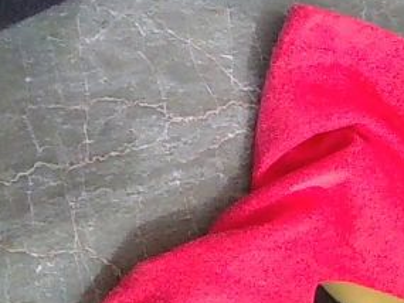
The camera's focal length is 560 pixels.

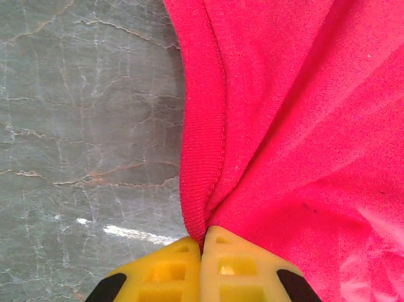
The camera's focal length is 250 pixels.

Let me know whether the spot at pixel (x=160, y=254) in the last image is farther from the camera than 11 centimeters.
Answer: no
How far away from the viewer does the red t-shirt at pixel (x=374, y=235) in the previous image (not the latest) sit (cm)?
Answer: Close to 20.2 centimeters.
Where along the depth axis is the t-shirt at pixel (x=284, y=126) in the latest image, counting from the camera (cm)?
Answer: 14.0 centimeters from the camera.
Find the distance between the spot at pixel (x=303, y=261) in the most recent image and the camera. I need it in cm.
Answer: Somewhere near 13.7 centimeters.
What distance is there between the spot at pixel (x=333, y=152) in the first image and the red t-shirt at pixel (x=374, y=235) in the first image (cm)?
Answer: That's roughly 3.4 centimeters.
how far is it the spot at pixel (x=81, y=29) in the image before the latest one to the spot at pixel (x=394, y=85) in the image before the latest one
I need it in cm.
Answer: My estimate is 10.6 centimeters.
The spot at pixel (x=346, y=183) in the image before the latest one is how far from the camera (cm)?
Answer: The depth is 19.5 centimeters.
